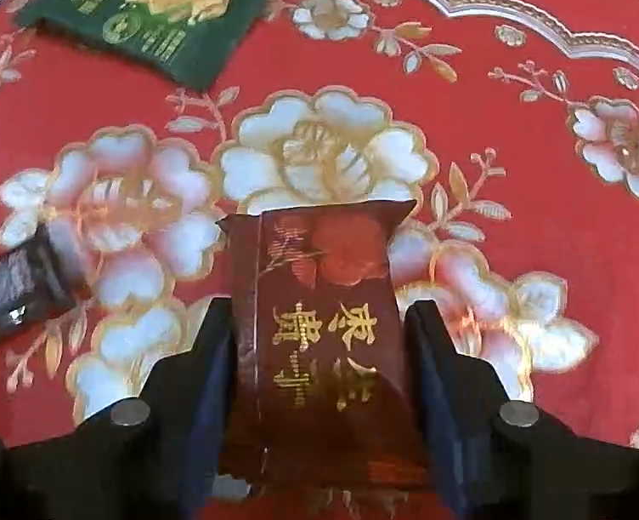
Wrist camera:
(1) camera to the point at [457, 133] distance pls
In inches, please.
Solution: Roughly 6.1in
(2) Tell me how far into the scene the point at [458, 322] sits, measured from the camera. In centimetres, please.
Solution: Roughly 13.1cm
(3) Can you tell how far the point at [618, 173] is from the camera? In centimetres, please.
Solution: Roughly 14.8cm
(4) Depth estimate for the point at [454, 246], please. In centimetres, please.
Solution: Roughly 13.9cm
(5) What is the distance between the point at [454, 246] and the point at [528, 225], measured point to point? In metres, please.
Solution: Roughly 0.024m
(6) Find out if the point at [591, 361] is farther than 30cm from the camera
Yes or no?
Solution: No
